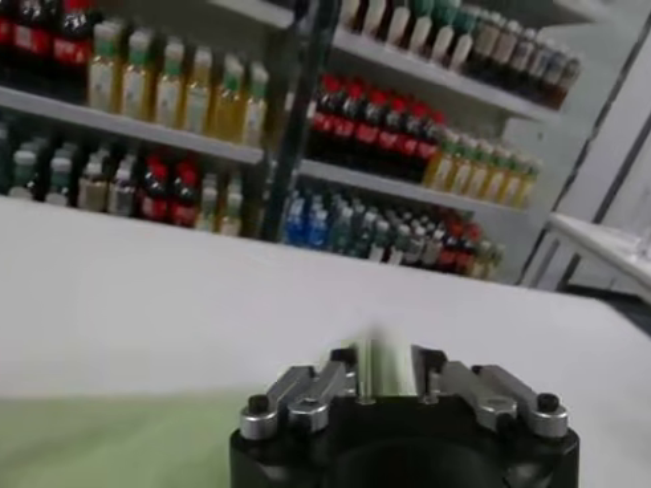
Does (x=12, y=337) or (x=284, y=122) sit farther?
(x=284, y=122)

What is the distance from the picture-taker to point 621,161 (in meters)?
2.317

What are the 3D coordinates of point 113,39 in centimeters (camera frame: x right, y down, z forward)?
(-48.6, -47.2, 105.3)

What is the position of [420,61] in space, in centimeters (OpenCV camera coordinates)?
(26.8, -50.9, 120.9)

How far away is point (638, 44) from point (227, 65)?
1201 millimetres

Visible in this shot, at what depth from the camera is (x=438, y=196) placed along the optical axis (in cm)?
139.6

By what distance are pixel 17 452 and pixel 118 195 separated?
1.024 m

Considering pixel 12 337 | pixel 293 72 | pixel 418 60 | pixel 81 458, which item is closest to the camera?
pixel 81 458

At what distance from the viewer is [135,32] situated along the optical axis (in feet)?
3.652

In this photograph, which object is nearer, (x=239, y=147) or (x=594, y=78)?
(x=239, y=147)

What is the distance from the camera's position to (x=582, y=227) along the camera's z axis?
4.383 ft

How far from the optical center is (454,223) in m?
1.570

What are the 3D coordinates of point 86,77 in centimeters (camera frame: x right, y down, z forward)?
(-55.9, -39.1, 107.9)

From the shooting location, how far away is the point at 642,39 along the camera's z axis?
4.034ft

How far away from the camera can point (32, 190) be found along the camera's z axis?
114.4cm

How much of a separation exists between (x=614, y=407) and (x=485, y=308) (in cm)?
19.1

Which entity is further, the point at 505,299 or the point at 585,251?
the point at 585,251

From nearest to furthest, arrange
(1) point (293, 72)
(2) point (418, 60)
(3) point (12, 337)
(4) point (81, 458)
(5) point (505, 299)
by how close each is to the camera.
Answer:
1. (4) point (81, 458)
2. (3) point (12, 337)
3. (5) point (505, 299)
4. (1) point (293, 72)
5. (2) point (418, 60)

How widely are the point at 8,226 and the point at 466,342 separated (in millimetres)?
488

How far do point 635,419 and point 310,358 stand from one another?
0.384 m

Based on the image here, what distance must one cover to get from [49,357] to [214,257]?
0.204 meters

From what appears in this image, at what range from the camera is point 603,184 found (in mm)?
2364

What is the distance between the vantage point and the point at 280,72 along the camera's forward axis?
1147 mm
